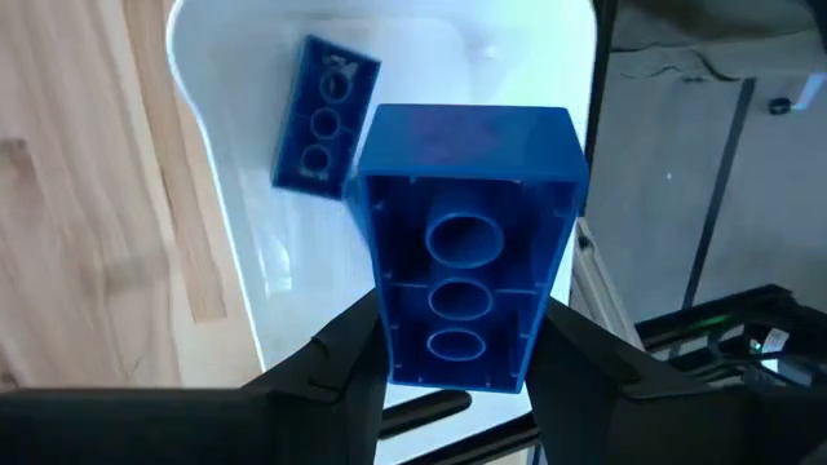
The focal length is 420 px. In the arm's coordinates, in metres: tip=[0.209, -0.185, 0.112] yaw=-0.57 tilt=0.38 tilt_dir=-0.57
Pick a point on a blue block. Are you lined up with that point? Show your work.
Blue block: at (467, 246)
Where the gripper would land: (455, 309)
Gap right in the picture: about -0.012 m (measured parallel to the ground, though from here the point appears right of the landing spot)
Gap up in the picture: about 0.029 m
Picture right, in the arm's axes = (cos(yaw), sin(yaw)) = (cos(-0.57), sin(-0.57)) = (0.842, -0.540)
Picture up, in the arm's axes = (-sin(yaw), cos(yaw)) = (0.540, 0.842)
Move = gap right * picture right + gap up * picture up = -0.012 * (0.842, -0.540) + 0.029 * (0.540, 0.842) = (0.006, 0.031) m
New position = tip + move = (0.209, -0.185) + (0.006, 0.031) = (0.215, -0.154) m
Distance to move = sqrt(0.006^2 + 0.031^2) = 0.032 m
Lined up (within 0.02 m)? 0.032 >= 0.02, so no
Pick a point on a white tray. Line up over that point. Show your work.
White tray: at (518, 52)
Where the gripper would land: (455, 309)
Gap right in the picture: about 0.079 m
Gap up in the picture: about 0.069 m
Picture right, in the arm's axes = (cos(yaw), sin(yaw)) = (cos(-0.57), sin(-0.57)) = (0.842, -0.540)
Picture up, in the arm's axes = (-sin(yaw), cos(yaw)) = (0.540, 0.842)
Move = gap right * picture right + gap up * picture up = 0.079 * (0.842, -0.540) + 0.069 * (0.540, 0.842) = (0.104, 0.015) m
New position = tip + move = (0.209, -0.185) + (0.104, 0.015) = (0.313, -0.170) m
Distance to move = sqrt(0.104^2 + 0.015^2) = 0.105 m
Lined up before moving (within 0.02 m)? 0.105 >= 0.02, so no
